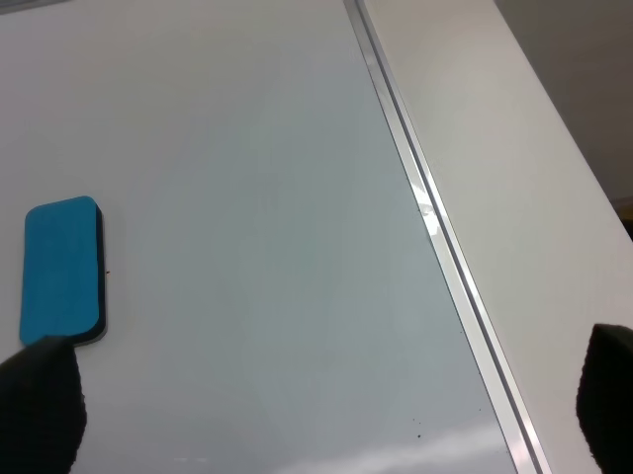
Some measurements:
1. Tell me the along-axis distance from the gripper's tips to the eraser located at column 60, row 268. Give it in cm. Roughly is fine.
27 centimeters
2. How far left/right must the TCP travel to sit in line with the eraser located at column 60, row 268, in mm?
174 millimeters left
